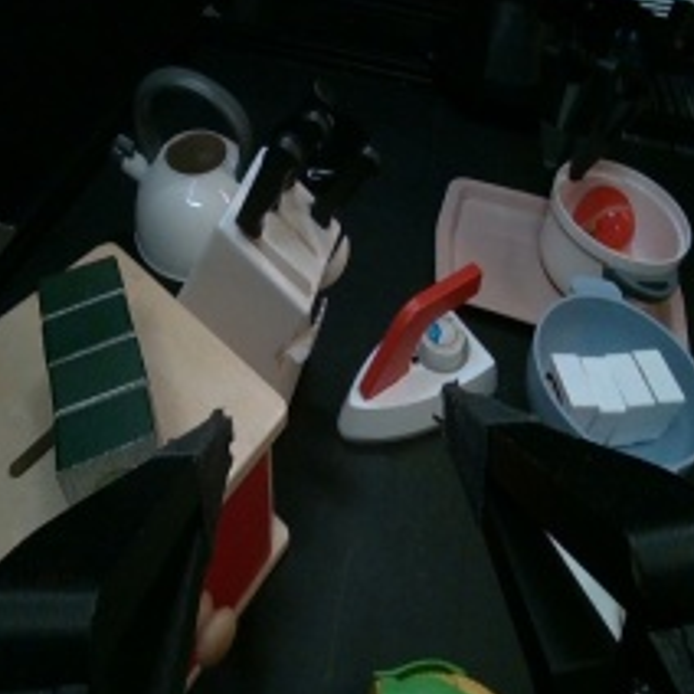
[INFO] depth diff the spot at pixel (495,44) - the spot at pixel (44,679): 616mm
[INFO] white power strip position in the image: not in view
